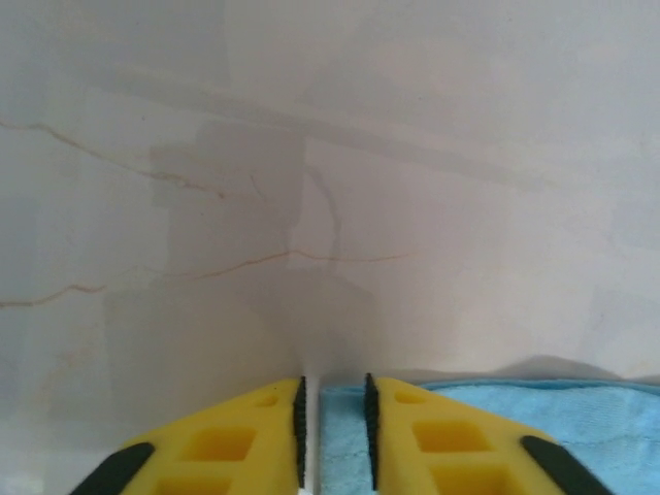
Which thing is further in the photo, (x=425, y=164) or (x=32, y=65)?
(x=425, y=164)

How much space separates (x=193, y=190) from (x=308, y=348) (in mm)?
43

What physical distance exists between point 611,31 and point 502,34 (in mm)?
30

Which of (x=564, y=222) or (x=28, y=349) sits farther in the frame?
(x=564, y=222)

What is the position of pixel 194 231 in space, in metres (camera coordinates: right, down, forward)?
(-0.028, -0.003, 0.083)

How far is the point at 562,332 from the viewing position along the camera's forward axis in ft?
0.355

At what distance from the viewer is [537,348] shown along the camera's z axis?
0.107 meters

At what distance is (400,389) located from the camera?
0.269 ft

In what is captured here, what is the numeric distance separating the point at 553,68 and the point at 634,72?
0.079ft

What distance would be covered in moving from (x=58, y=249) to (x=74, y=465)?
4.6cm

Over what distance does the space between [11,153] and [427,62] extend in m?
0.084

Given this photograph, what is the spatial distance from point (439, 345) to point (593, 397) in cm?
5.1

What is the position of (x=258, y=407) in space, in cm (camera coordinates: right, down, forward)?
(-1.3, 3.0, 7.5)

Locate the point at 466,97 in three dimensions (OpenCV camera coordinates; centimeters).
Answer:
(3.1, -3.4, 9.1)

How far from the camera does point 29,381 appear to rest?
8.0 centimetres

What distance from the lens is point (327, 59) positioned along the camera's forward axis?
3.27 inches

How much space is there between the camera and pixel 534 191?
99 mm

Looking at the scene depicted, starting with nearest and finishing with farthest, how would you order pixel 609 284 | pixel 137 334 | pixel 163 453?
1. pixel 163 453
2. pixel 137 334
3. pixel 609 284

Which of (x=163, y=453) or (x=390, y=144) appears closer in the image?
(x=163, y=453)

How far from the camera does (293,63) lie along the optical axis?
82 millimetres

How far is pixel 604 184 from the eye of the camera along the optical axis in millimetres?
104

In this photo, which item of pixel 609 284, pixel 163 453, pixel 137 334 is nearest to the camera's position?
pixel 163 453

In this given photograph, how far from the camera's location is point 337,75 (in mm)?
84
